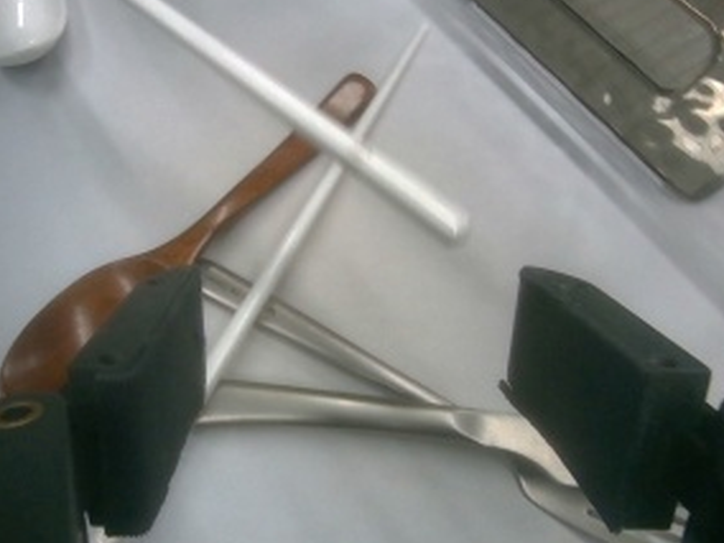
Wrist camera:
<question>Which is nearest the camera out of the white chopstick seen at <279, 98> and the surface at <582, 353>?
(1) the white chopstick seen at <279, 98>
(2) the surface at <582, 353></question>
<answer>2</answer>
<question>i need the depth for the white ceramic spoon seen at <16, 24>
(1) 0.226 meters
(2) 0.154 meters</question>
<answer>1</answer>
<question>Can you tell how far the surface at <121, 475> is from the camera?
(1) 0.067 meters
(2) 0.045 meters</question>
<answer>1</answer>
